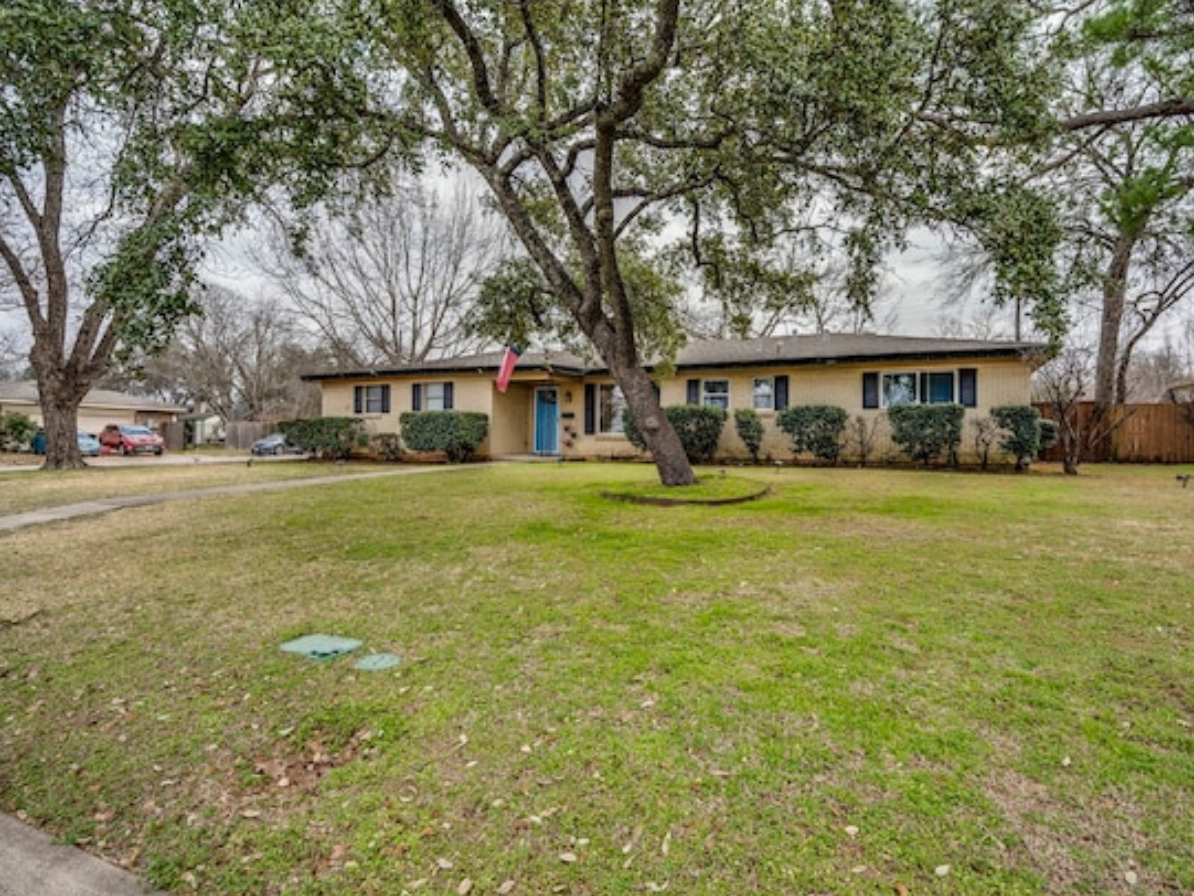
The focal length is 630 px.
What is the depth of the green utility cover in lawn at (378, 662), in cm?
346.3
